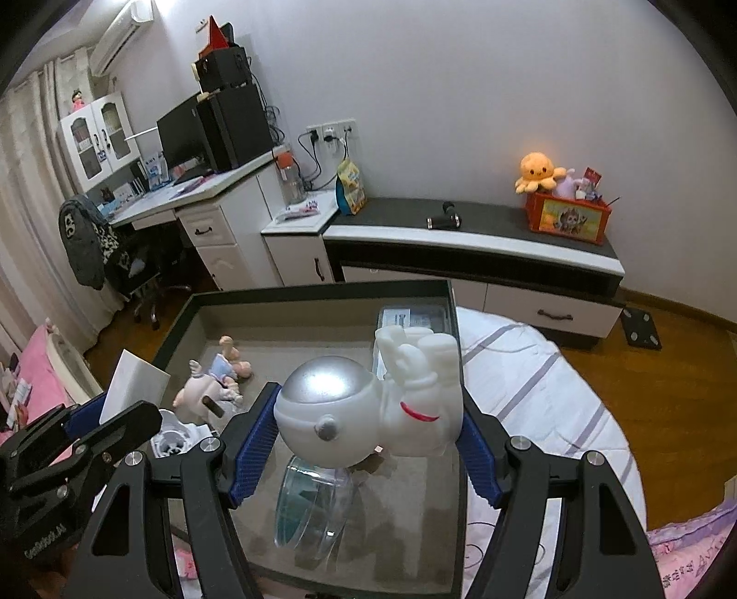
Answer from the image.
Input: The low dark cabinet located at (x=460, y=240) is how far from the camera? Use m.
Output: 0.915 metres.
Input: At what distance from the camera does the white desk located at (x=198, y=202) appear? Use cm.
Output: 94.1 centimetres.
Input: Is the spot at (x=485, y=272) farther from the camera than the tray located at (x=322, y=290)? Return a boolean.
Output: True
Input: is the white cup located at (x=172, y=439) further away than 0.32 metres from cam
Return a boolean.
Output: False
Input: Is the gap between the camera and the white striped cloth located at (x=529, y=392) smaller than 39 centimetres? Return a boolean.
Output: True
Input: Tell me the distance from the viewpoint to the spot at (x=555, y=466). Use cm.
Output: 6.3 centimetres.
